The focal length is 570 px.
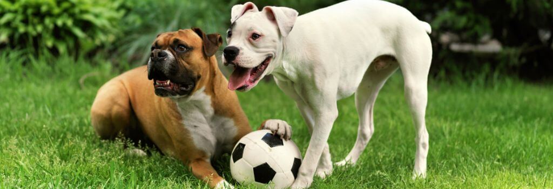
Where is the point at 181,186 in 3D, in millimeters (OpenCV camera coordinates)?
(-587, 567, 3514)

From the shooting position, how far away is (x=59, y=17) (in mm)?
7598

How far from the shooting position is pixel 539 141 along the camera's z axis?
4609 mm

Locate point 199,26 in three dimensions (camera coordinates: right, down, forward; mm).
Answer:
(-1068, -941, 7879)

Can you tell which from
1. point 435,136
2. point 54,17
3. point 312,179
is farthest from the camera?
point 54,17

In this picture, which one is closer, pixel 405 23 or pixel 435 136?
pixel 405 23

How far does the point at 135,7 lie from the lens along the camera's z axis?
843 cm

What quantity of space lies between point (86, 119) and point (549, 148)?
3991mm

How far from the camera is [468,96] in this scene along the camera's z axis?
6.95m

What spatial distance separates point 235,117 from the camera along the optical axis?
13.0ft

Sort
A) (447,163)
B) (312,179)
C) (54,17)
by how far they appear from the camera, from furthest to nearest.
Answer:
(54,17)
(447,163)
(312,179)

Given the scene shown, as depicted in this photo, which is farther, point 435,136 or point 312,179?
point 435,136

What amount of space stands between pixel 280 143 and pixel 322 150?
0.89ft

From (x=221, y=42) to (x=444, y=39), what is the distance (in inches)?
226

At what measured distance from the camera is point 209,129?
3926mm

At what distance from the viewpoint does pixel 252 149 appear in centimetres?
353

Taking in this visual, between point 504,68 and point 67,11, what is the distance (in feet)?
20.2

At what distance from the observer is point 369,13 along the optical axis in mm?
3756

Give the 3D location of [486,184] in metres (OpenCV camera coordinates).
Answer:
(1.34, 0.58, 3.61)

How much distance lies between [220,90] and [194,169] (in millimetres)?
564

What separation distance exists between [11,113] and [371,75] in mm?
3391

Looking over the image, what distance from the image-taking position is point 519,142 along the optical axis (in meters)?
4.62

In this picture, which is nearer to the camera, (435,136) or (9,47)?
(435,136)
